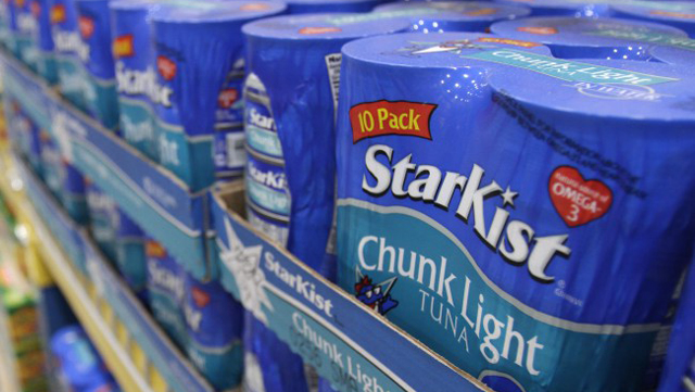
Give the depth of the blue and white packaging at (x=298, y=122) relative to the camera. (Unit: millimetres) Return JSON.
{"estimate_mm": 519}
